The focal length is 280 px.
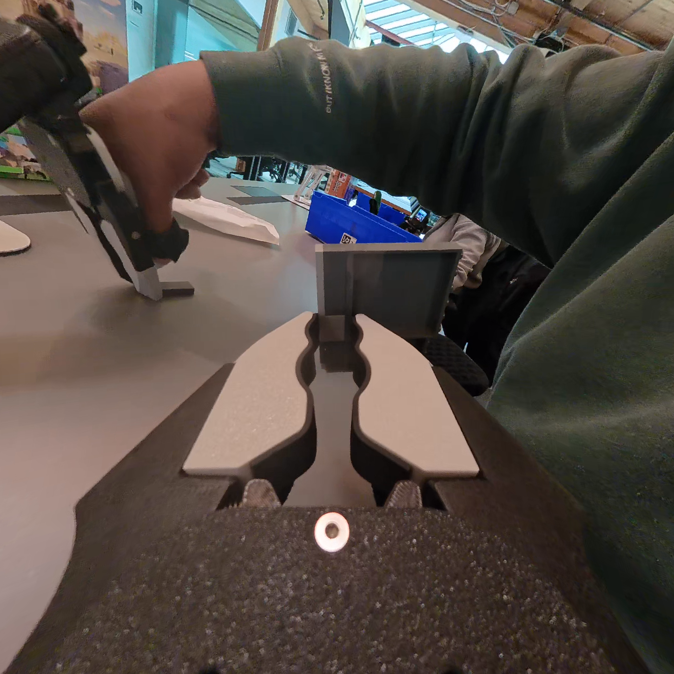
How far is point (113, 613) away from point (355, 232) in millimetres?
739

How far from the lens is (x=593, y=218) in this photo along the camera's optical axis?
23.6 cm

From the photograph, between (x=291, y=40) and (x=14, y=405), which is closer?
(x=14, y=405)

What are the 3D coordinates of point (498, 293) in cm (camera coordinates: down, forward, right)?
(-15.0, 98.3, 56.2)

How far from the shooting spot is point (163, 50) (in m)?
4.425

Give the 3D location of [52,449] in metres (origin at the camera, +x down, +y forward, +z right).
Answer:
(0.061, 0.154, -0.155)

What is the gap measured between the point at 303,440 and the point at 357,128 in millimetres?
276

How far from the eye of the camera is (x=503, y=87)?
236mm

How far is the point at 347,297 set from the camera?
4.98 inches

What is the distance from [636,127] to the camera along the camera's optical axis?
19.9cm

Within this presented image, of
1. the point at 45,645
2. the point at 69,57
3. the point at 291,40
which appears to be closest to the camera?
the point at 45,645

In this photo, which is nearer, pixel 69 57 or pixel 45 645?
pixel 45 645

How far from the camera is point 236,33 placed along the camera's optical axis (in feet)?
15.185

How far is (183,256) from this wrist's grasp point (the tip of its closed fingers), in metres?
0.332

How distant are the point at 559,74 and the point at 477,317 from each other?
871 millimetres

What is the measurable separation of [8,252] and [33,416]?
204 mm

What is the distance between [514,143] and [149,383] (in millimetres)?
355

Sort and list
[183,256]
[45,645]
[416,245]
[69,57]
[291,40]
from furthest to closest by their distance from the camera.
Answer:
[183,256]
[291,40]
[69,57]
[416,245]
[45,645]

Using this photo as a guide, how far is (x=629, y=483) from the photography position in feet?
0.478

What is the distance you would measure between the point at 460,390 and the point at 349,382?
22.1cm

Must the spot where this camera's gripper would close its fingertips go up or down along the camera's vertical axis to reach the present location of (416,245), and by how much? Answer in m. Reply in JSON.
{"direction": "up", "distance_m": 0.029}

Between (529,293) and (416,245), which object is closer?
(416,245)

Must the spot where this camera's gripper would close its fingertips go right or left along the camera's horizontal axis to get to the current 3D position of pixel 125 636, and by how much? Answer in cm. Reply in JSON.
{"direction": "left", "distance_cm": 2.7}

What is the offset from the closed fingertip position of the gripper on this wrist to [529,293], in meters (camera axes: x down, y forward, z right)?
(-0.133, 0.774, 0.626)

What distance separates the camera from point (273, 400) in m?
0.080

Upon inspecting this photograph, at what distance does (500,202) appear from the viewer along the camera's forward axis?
275 mm

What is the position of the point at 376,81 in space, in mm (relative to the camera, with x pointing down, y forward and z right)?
(-211, 233, 32)
